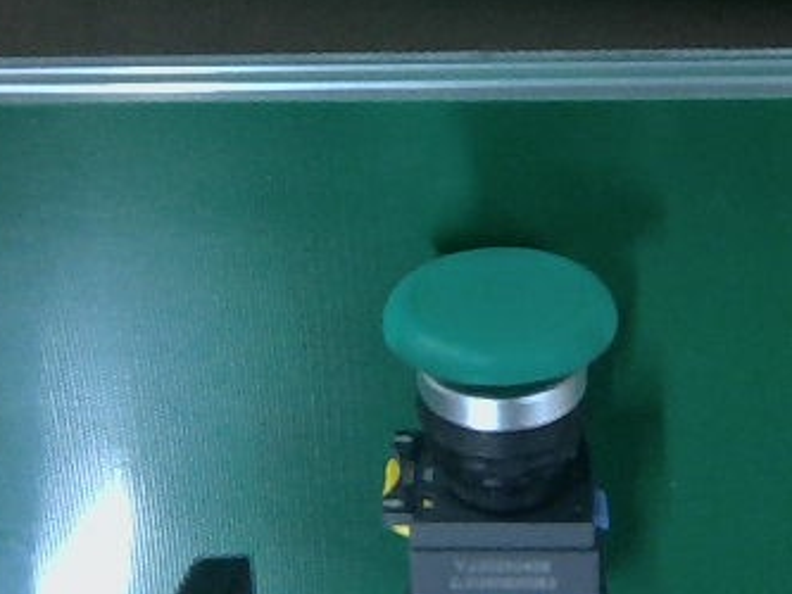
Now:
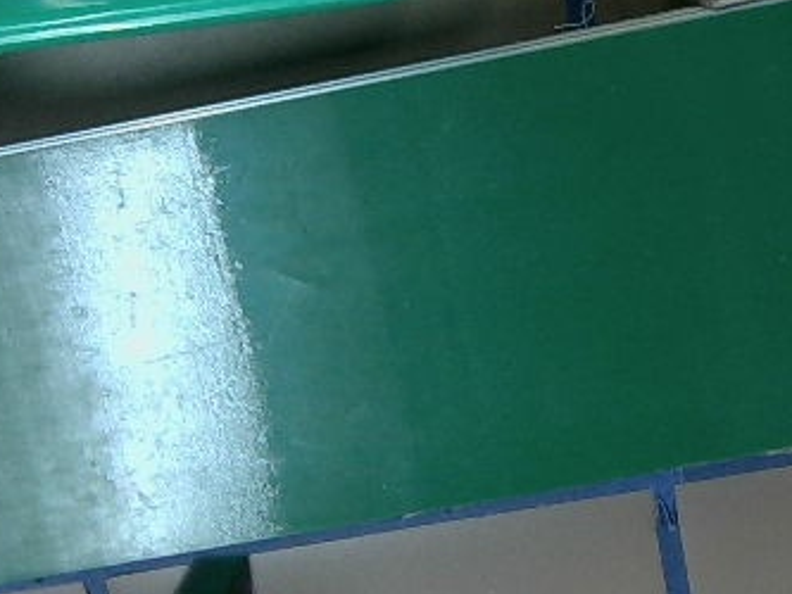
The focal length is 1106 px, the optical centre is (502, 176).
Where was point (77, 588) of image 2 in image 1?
out of view
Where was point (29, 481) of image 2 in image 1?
out of view
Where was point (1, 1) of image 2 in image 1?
out of view
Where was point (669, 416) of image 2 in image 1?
out of view
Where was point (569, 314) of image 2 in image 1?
out of view
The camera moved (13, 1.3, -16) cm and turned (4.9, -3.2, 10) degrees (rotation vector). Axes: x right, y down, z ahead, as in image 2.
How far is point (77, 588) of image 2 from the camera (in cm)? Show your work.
In image 1: out of view, so can't triangulate
Estimated depth ~ 46.9 cm
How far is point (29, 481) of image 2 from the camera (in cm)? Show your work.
In image 1: out of view, so can't triangulate
Estimated depth ~ 37.8 cm
